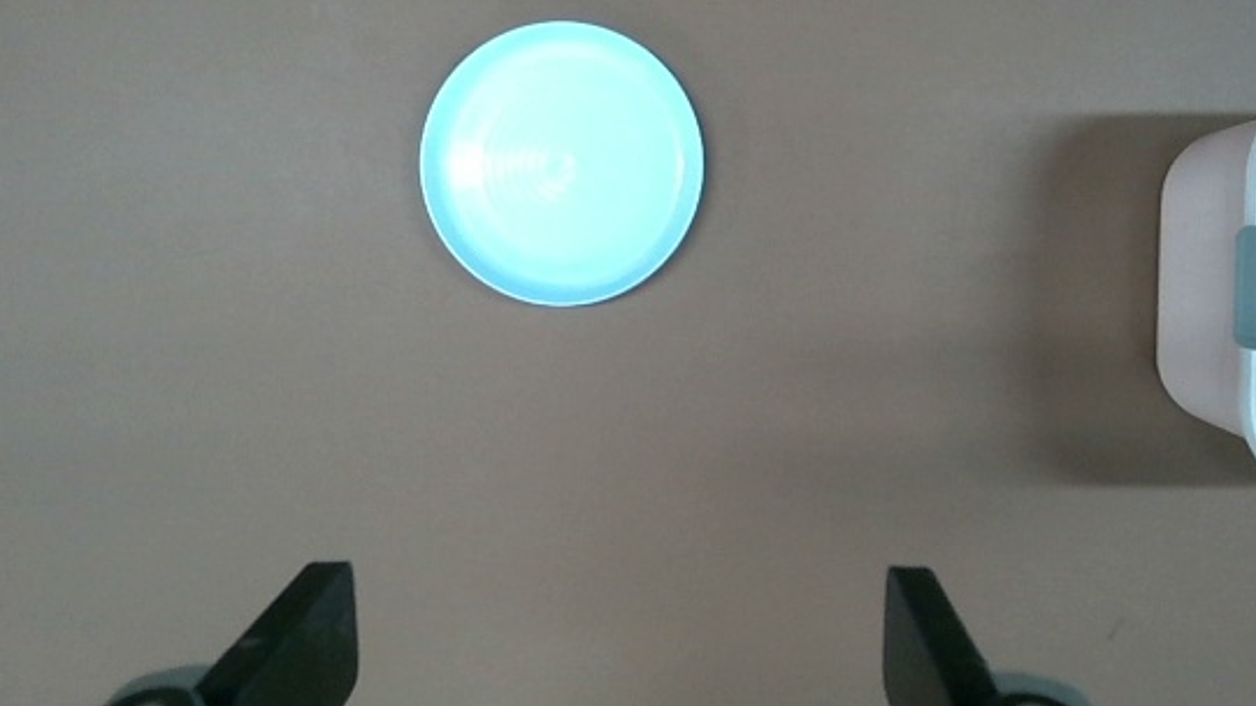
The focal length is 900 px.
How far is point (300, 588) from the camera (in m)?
0.140
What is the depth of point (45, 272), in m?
0.604
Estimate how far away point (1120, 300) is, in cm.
62.1
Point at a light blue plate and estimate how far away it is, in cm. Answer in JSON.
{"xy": [562, 149], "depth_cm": 59.8}
